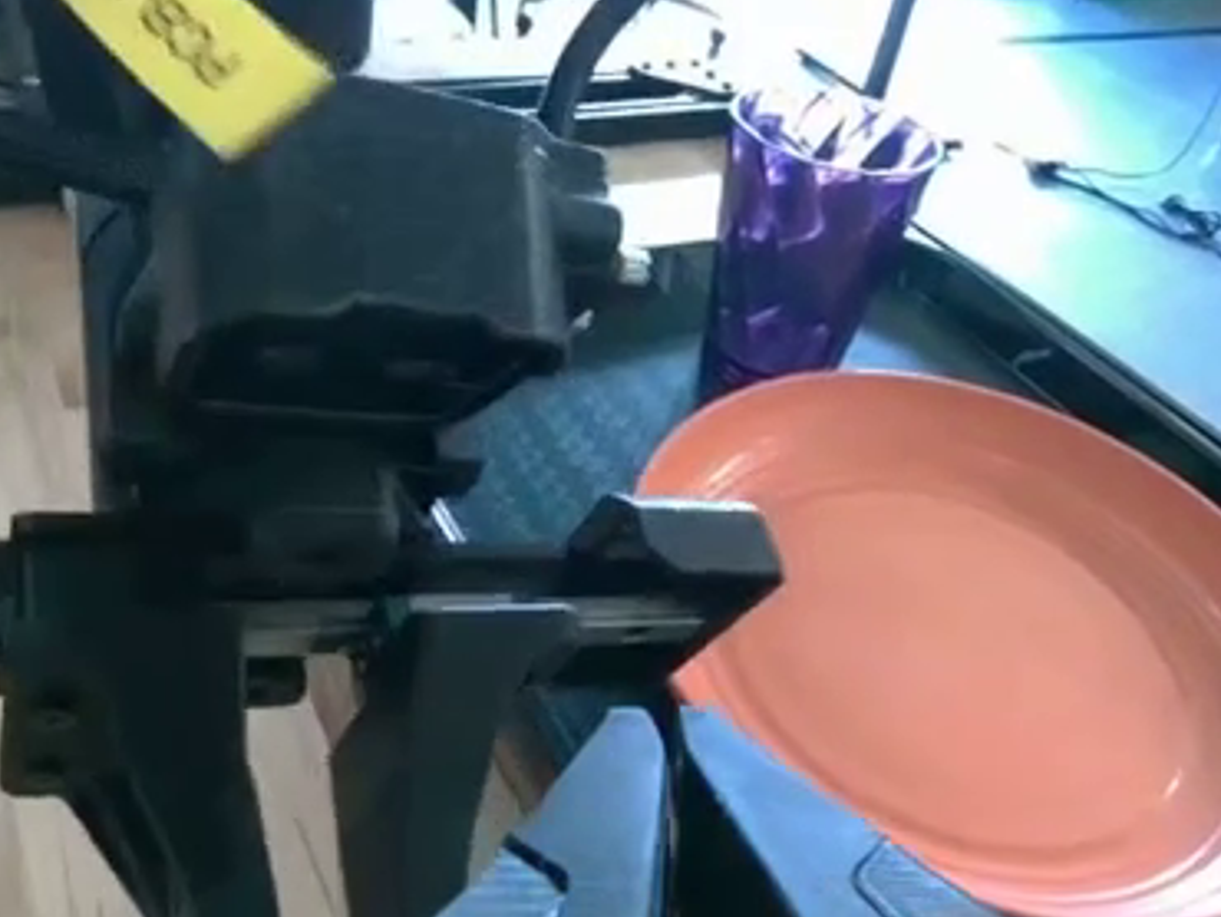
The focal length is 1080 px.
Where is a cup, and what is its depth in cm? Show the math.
Location: (780, 331)
Edge pixels: (720, 237), (897, 258)
Size in the image = √((897 − 720)² + (258 − 237)²) = 178 px
Actual size ≈ 7.8 cm
Depth = focal length × actual size ÷ size in the image = 1080 × 7.8 ÷ 178 = 47.3 cm
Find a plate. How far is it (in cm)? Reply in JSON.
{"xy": [1034, 664], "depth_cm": 38.9}
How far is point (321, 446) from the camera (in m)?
0.170
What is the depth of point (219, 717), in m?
0.152
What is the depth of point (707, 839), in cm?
8.3
